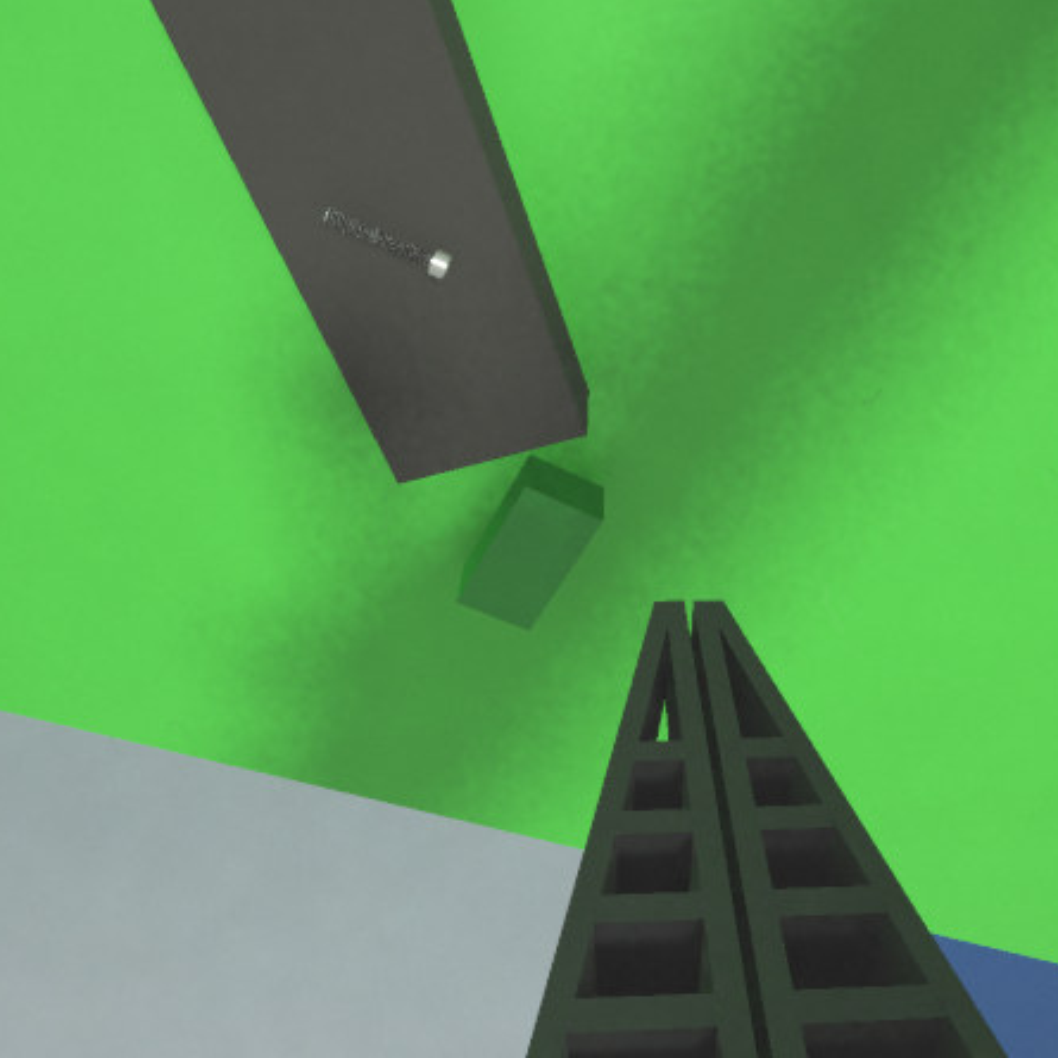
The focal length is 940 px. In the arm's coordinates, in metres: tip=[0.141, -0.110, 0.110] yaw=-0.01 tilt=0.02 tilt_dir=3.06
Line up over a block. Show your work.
Block: pixel (531, 543)
Where the gripper would land: (643, 204)
Error right in the image ≈ -0.033 m
Error up in the image ≈ -0.096 m
Image right, in the arm's axes = (cos(yaw), sin(yaw)) = (cos(-0.01), sin(-0.01)) = (1.000, -0.010)
Image up, in the arm's axes = (-sin(yaw), cos(yaw)) = (0.010, 1.000)
Move = error right × image right + error up × image up = -0.033 × (1.000, -0.010) + (-0.096) × (0.010, 1.000) = (-0.034, -0.096) m
Goal = tip + move = (0.141, -0.110) + (-0.034, -0.096) = (0.107, -0.206) m
Distance to move = √((-0.034)² + (-0.096)²) = 0.102 m
Lined up already (within 0.02 m)? 0.102 ≥ 0.02, so no
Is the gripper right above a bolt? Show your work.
Bolt: pixel (395, 246)
Where the gripper would land: (643, 204)
Error right in the image ≈ -0.058 m
Error up in the image ≈ -0.001 m
Image right, in the arm's axes = (cos(yaw), sin(yaw)) = (cos(-0.01), sin(-0.01)) = (1.000, -0.010)
Image up, in the arm's axes = (-sin(yaw), cos(yaw)) = (0.010, 1.000)
Move = error right × image right + error up × image up = -0.058 × (1.000, -0.010) + (-0.001) × (0.010, 1.000) = (-0.058, 0.000) m
Goal = tip + move = (0.141, -0.110) + (-0.058, 0.000) = (0.083, -0.110) m
Distance to move = √((-0.058)² + 0.000²) = 0.058 m
Lined up (within 0.02 m)? 0.058 ≥ 0.02, so no
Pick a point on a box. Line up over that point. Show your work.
Box: pixel (383, 146)
Where the gripper would land: (643, 204)
Error right in the image ≈ -0.059 m
Error up in the image ≈ 0.020 m
Image right, in the arm's axes = (cos(yaw), sin(yaw)) = (cos(-0.01), sin(-0.01)) = (1.000, -0.010)
Image up, in the arm's axes = (-sin(yaw), cos(yaw)) = (0.010, 1.000)
Move = error right × image right + error up × image up = -0.059 × (1.000, -0.010) + 0.020 × (0.010, 1.000) = (-0.059, 0.021) m
Goal = tip + move = (0.141, -0.110) + (-0.059, 0.021) = (0.082, -0.089) m
Distance to move = √((-0.059)² + 0.021²) = 0.063 m
Lined up already (within 0.02 m)? 0.063 ≥ 0.02, so no
